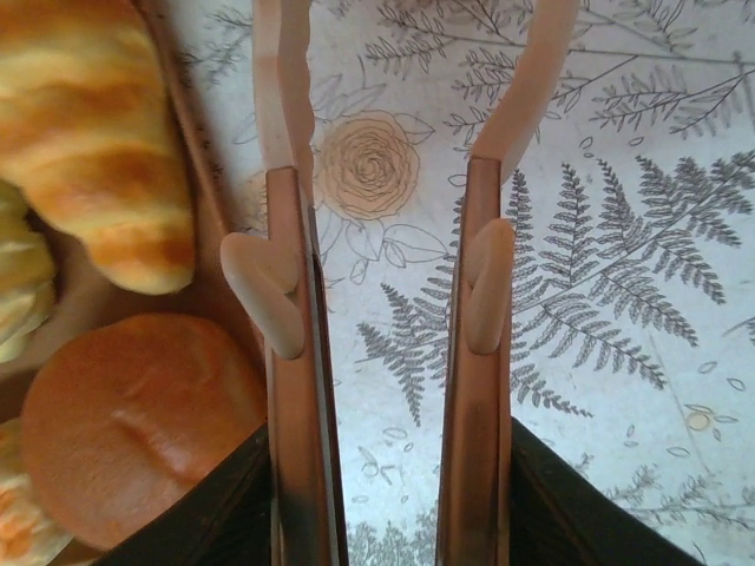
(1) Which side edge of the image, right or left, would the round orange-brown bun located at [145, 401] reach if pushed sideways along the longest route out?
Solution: right
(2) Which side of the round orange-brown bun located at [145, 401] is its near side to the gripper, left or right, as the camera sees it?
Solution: right
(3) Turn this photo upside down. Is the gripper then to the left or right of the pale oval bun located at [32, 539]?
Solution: left
